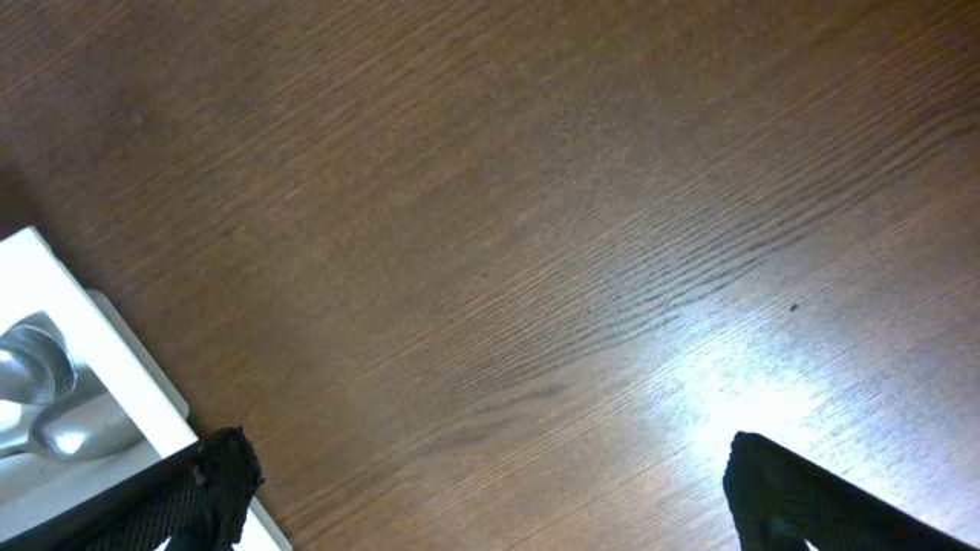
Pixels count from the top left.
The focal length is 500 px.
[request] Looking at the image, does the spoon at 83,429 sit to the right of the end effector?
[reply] No
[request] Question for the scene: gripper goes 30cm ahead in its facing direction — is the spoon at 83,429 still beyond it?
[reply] No
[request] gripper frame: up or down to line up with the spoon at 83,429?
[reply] Down
